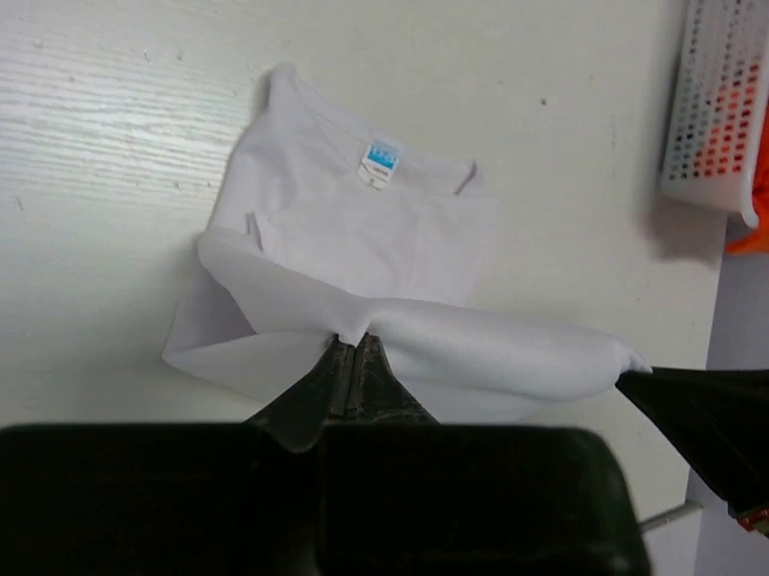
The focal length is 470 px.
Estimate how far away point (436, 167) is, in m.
0.373
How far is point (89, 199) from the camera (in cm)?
25.8
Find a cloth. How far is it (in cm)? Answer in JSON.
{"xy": [244, 291], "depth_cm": 21.4}
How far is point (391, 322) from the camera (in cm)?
16.4
